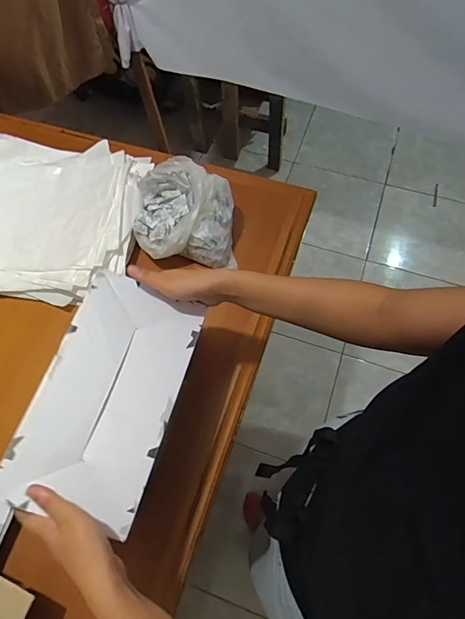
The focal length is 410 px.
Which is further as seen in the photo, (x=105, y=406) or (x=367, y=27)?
(x=367, y=27)

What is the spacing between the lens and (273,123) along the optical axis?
5.138ft

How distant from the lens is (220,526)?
1194 millimetres

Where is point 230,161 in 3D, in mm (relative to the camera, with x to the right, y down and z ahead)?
(-10, -632, 1765)

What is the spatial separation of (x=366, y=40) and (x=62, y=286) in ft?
2.46

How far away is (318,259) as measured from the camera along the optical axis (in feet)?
5.03

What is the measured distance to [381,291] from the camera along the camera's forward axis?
0.44 meters

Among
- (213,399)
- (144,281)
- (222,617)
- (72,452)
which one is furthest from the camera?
(222,617)

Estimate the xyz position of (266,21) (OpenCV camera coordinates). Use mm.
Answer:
(69, -578, 827)

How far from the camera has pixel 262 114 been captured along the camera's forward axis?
155.1 centimetres

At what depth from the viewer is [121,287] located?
519mm

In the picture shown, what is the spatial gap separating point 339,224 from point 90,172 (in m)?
1.05

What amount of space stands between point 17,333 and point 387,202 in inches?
56.93

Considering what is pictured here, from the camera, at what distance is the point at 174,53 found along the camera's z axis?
937 millimetres

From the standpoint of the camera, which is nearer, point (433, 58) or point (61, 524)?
point (61, 524)

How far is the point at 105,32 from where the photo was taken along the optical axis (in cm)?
98.4

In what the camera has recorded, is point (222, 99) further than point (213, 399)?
Yes

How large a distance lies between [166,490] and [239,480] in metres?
0.68

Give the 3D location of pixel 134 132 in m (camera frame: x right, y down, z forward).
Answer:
(-0.481, -0.865, 2.021)

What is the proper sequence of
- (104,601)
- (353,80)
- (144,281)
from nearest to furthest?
1. (104,601)
2. (144,281)
3. (353,80)

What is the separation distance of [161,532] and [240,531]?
2.237ft

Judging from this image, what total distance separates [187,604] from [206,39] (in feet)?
4.47

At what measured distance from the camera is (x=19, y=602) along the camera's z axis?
17.90 inches
